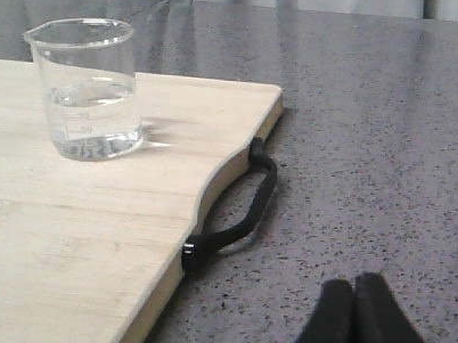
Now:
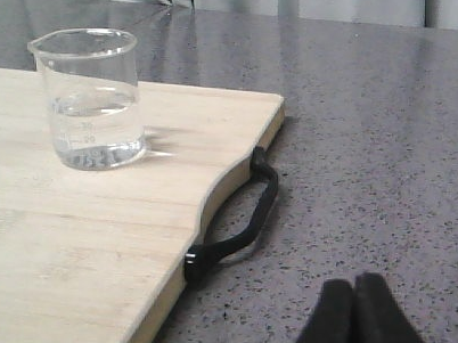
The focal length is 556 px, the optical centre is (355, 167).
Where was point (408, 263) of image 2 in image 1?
[407, 253]
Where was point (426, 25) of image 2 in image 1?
[425, 17]
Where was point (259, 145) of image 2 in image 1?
[257, 136]
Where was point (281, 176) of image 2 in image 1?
[280, 166]
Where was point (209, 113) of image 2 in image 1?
[207, 104]
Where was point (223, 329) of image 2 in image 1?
[222, 319]
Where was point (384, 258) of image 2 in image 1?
[383, 248]
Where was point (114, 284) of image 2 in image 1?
[112, 274]
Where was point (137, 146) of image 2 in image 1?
[134, 137]
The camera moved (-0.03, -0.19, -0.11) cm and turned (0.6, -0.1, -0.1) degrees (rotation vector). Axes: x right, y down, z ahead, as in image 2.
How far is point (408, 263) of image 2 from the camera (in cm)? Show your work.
Same point in image 1: (407, 253)
Lens distortion: small
With the camera's turn undone = (407, 253) rotated by (-0.6, 0.1, 0.1) degrees = (408, 259)
Disparity in y = 259 - 263 = -4 px, too small to triangulate
Estimated depth ≈ 26.1 cm
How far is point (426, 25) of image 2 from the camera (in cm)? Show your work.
Same point in image 1: (425, 17)
Lens distortion: small
With the camera's turn undone = (425, 17) rotated by (-0.6, 0.1, 0.1) degrees = (426, 23)
Disparity in y = 23 - 25 = -2 px, too small to triangulate
Estimated depth ≈ 70.6 cm
